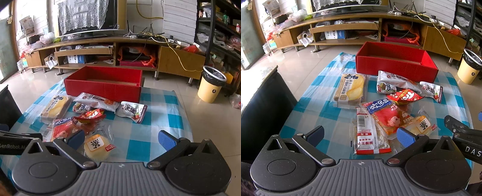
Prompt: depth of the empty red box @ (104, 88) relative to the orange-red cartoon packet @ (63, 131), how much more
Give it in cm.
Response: 14.5 centimeters

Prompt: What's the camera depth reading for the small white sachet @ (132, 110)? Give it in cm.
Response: 33.7 centimeters

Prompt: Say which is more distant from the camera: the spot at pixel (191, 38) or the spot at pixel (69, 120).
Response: the spot at pixel (191, 38)

